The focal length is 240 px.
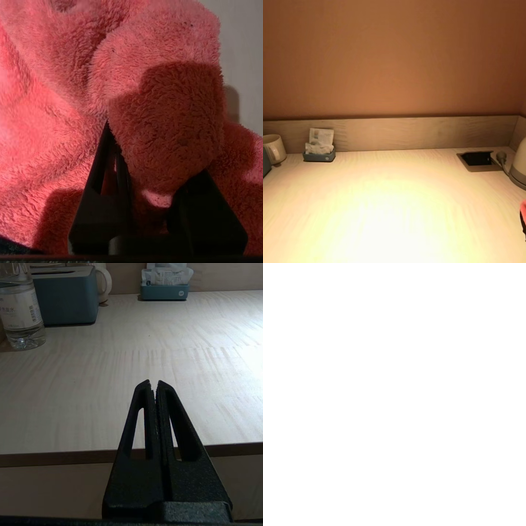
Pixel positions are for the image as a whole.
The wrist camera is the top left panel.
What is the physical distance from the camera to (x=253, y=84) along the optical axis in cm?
17.6

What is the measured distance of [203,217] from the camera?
0.07 metres

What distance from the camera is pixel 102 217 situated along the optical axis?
0.07 m

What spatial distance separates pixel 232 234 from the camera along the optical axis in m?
0.07

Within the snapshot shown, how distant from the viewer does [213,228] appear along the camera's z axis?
2.73 inches

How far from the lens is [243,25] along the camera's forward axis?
0.18m

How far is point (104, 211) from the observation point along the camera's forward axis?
0.246ft

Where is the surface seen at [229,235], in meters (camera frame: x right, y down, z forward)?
(0.028, 0.030, 0.067)

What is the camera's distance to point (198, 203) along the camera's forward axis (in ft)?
0.26
